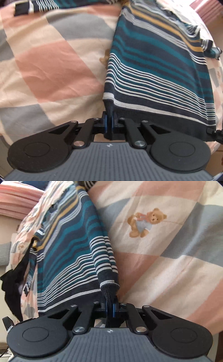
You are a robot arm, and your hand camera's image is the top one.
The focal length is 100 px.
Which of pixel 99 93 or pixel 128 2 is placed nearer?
pixel 99 93

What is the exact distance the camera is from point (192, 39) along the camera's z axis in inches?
12.86

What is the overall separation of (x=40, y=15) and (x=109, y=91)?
25.5 centimetres

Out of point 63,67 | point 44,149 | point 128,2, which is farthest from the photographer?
point 128,2

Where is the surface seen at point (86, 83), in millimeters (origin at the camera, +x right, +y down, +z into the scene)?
(-37, -9, 162)

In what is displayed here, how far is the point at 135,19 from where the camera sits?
0.240 metres

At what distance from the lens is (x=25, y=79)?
136mm

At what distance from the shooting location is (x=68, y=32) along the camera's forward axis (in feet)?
0.571

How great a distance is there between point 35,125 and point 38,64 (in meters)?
0.104

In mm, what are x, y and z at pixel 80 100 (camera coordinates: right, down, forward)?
(-45, 18, 153)

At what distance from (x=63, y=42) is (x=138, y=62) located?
14.7cm

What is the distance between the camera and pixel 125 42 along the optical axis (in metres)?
0.195

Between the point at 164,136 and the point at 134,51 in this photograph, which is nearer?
the point at 164,136

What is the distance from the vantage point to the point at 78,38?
0.576ft

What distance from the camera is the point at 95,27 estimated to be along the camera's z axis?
194 millimetres

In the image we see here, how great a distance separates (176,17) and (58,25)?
56.1cm

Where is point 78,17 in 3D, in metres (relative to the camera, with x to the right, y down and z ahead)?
(-0.072, -0.168, 0.193)

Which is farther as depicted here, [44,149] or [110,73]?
[110,73]

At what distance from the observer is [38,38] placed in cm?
15.4

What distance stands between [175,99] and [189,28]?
47.3cm

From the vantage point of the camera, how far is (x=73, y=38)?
173 millimetres

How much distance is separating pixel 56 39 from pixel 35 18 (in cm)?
10.8

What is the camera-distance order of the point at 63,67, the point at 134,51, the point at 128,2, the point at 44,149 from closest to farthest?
the point at 44,149 < the point at 63,67 < the point at 134,51 < the point at 128,2
